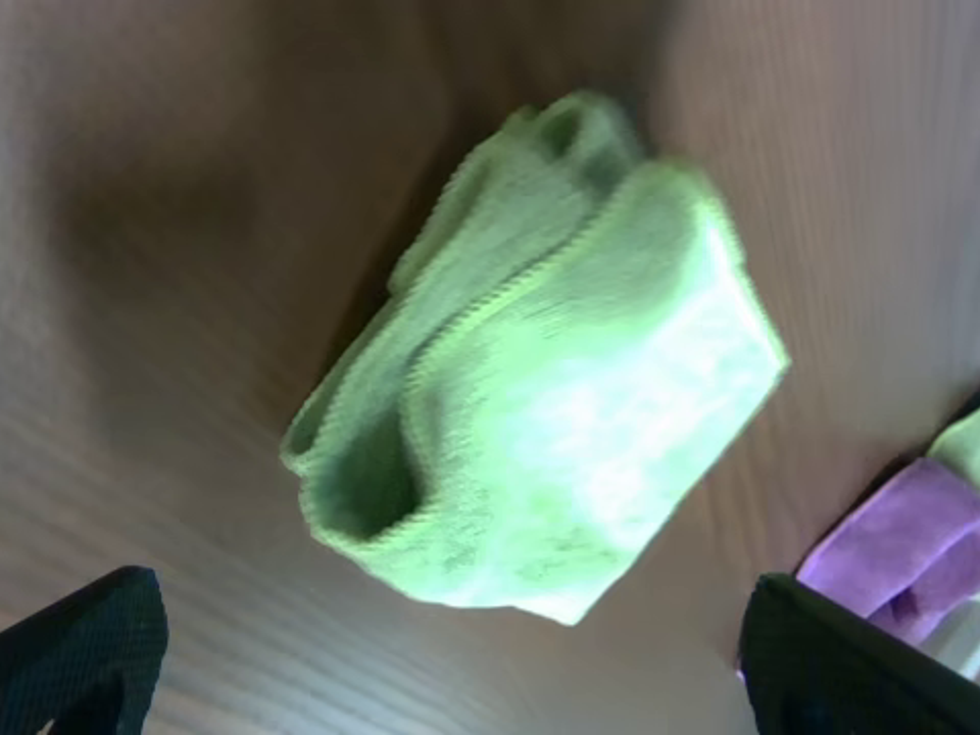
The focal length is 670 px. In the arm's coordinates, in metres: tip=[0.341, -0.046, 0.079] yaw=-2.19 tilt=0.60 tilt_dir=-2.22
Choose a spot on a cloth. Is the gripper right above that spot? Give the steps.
Cloth: at (552, 380)
Where the gripper would land: (232, 366)
Offset right in the picture: about 0.075 m
Offset up in the picture: about -0.010 m
Picture right, in the arm's axes = (cos(yaw), sin(yaw)) = (cos(-2.19), sin(-2.19)) = (-0.580, -0.814)
Picture up, in the arm's axes = (-sin(yaw), cos(yaw)) = (0.814, -0.580)
Move = offset right * picture right + offset up * picture up = 0.075 * (-0.580, -0.814) + (-0.010) * (0.814, -0.580) = (-0.052, -0.055) m
New position = tip + move = (0.341, -0.046) + (-0.052, -0.055) = (0.289, -0.101) m
Distance to move = sqrt((-0.052)^2 + (-0.055)^2) = 0.076 m
Lined up (within 0.02 m)? 0.076 >= 0.02, so no
